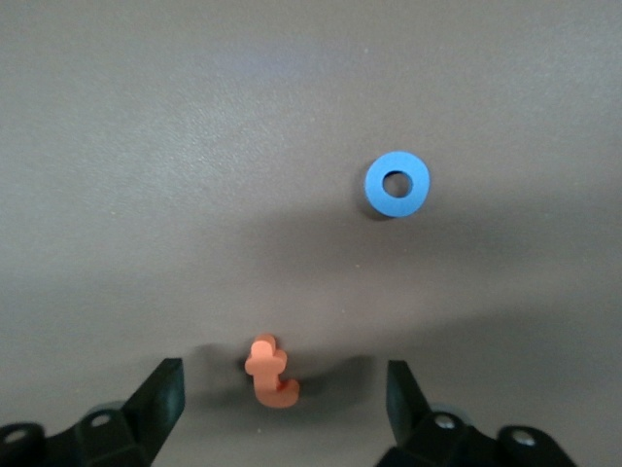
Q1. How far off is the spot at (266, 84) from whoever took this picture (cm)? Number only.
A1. 14.9

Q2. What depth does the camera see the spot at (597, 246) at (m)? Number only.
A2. 0.151

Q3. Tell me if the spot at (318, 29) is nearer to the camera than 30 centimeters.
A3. Yes

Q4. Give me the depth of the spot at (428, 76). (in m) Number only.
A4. 0.146

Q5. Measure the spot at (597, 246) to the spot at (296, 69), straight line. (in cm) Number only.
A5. 14.1

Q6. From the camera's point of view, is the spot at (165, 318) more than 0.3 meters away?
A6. No

